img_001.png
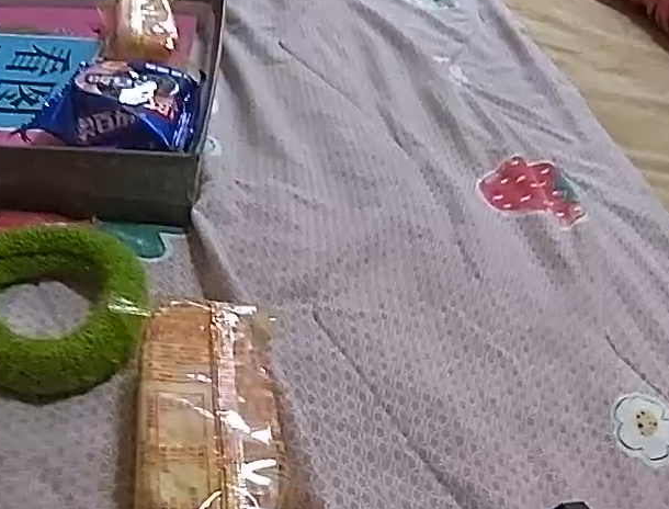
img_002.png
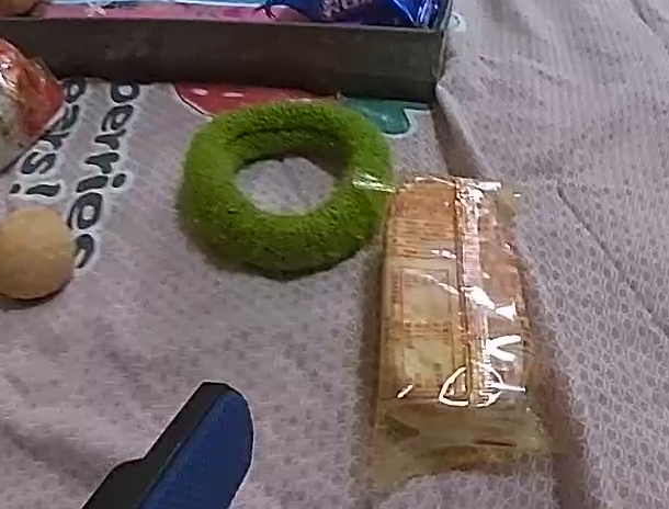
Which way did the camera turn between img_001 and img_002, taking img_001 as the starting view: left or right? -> left
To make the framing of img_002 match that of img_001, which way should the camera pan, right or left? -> right
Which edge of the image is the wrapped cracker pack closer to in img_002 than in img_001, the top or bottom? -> top
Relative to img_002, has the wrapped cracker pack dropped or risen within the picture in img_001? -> dropped
